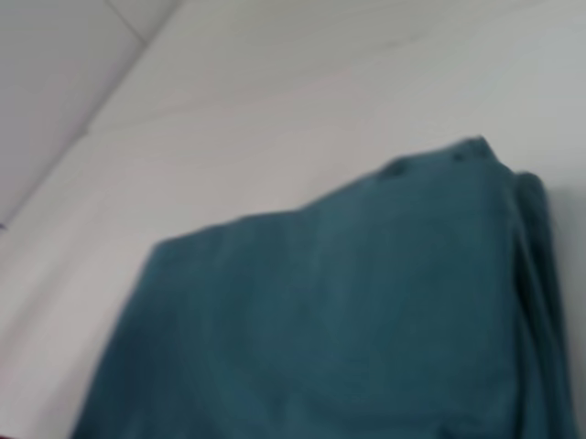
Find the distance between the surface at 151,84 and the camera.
About 81.8 centimeters
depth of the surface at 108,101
About 89.8 centimeters
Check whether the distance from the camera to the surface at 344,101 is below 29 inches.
Yes
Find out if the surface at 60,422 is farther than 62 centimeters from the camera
No
